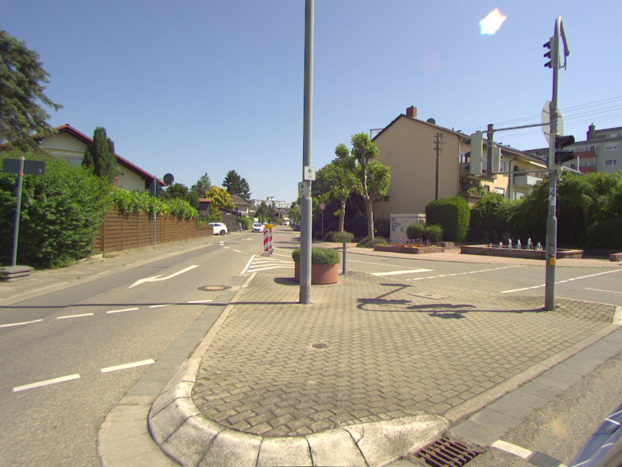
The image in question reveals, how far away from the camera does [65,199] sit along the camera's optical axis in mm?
11299

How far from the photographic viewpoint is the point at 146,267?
1296 cm

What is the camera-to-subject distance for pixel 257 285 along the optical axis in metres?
9.51

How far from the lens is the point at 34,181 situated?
10826 millimetres

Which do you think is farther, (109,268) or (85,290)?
(109,268)

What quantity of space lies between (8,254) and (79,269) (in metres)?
1.85

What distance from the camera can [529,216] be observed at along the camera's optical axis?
91.6ft

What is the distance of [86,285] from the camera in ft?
31.0

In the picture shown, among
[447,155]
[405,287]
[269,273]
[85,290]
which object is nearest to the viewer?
[85,290]

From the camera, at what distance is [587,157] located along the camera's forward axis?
72640 millimetres

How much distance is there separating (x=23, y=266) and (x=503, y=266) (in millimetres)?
17185

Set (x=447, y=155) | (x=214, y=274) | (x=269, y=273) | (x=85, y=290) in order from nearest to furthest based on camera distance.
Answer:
(x=85, y=290) → (x=214, y=274) → (x=269, y=273) → (x=447, y=155)

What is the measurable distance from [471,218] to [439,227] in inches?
191

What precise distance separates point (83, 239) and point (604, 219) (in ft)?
94.4

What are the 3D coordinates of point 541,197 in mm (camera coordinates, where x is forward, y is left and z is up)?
(27954, -16627, 2475)

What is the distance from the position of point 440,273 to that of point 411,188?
2583 cm

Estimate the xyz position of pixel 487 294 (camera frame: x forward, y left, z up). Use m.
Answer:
(8.95, -4.07, -1.34)

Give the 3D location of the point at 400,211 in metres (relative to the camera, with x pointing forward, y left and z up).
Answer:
(39.07, -9.04, 2.17)

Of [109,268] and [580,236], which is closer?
[109,268]

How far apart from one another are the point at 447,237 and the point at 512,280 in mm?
19458

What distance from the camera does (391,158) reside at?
131ft

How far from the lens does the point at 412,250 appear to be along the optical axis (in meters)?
22.1

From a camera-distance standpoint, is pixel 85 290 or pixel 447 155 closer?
pixel 85 290
